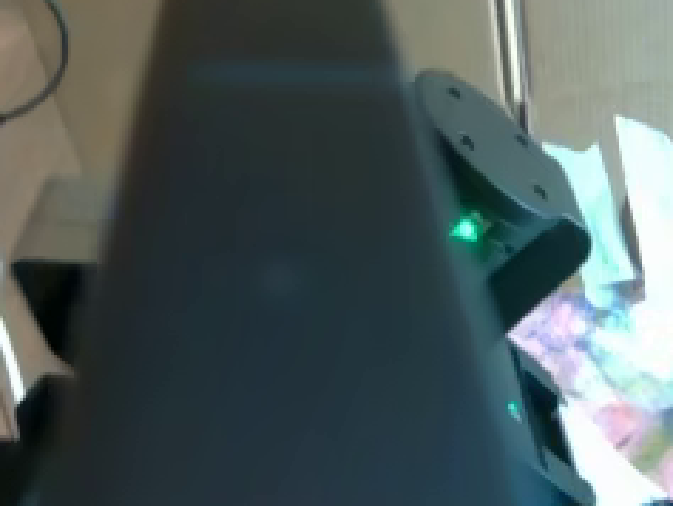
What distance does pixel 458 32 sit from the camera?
0.892 meters

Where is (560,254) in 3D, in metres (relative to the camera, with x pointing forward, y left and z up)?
(0.281, -0.063, -0.001)

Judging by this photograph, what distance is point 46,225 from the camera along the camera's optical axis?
176mm

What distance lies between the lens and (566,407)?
350mm

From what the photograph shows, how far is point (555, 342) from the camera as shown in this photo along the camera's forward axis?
3.544 feet

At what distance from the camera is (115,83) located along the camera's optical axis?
35.30 inches

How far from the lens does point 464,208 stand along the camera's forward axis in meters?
0.262

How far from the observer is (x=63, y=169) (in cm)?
87.8

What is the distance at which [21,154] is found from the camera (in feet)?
2.544

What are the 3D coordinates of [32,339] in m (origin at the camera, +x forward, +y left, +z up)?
(0.728, 0.249, -0.071)

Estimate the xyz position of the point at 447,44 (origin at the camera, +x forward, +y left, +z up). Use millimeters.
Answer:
(897, -99, 195)

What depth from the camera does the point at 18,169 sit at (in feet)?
2.524
